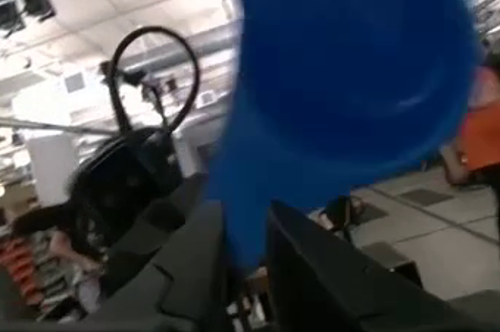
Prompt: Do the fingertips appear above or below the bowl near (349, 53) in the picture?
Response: below

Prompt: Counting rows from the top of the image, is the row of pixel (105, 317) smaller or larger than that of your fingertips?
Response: larger

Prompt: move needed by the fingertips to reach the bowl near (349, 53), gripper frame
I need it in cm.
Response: right 3.0, then up 3.1, then forward 4.1

